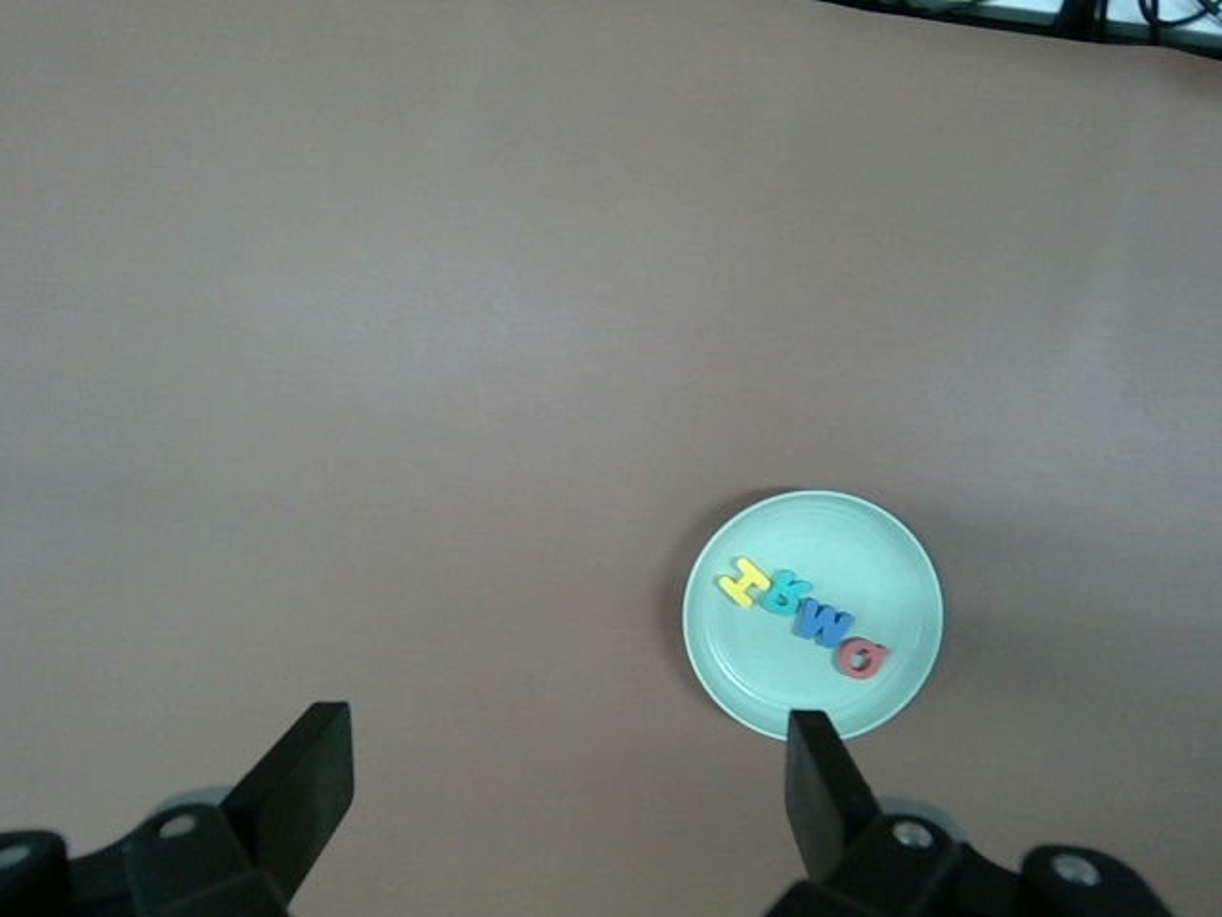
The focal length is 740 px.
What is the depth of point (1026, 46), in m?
0.560
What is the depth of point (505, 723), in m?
0.618
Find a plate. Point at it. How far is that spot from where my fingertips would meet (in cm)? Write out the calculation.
Where the fingertips would meet: at (570, 746), depth: about 16.4 cm
Plate: at (837, 625), depth: about 58.2 cm
Ahead = object depth - fingertip depth = 58.2 - 16.4 = 41.8 cm
Right of the fingertips: about 18.4 cm
Down from the fingertips: about 6.3 cm
Straight-line distance = sqrt(ahead^2 + right^2 + down^2) = sqrt(41.8^2 + 18.4^2 + 6.3^2) = 46.1 cm
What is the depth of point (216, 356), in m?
0.610
